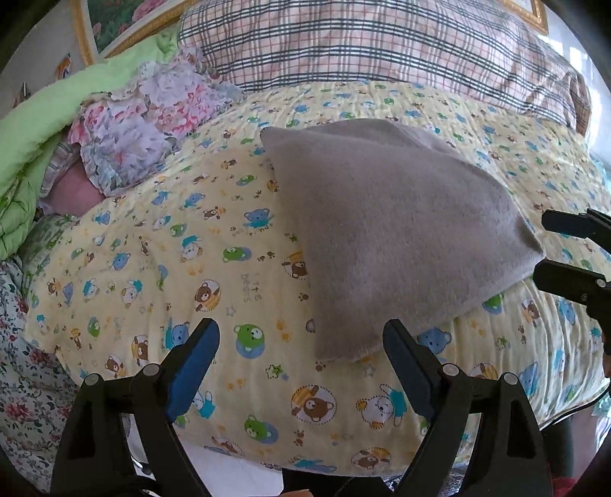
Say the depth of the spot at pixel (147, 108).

33.1cm

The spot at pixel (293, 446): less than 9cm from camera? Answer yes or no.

no

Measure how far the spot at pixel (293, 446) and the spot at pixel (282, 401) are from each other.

3.9cm

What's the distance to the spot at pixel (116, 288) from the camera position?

19.6cm

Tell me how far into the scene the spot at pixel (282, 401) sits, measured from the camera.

13.6cm

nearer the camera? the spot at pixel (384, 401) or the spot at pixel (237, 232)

the spot at pixel (384, 401)

